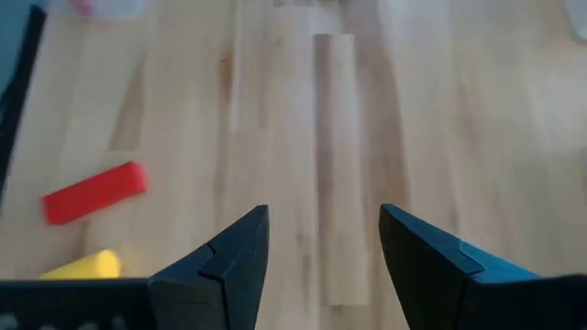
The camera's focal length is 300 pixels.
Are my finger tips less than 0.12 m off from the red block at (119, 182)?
no
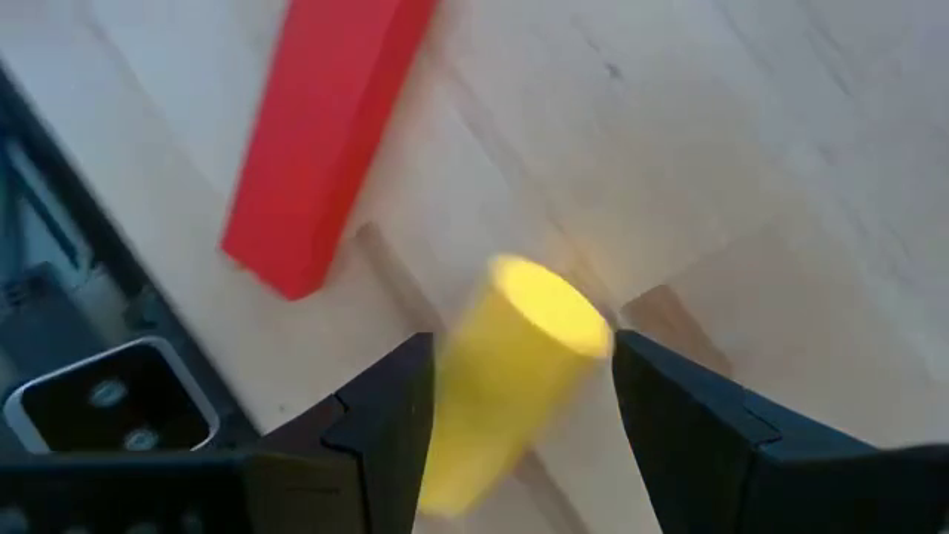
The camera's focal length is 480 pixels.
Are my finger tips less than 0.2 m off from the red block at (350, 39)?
yes
